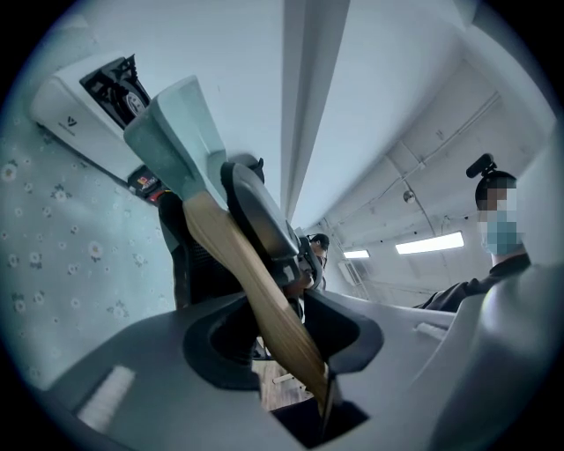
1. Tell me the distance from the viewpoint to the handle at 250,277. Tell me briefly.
Close to 74 millimeters.
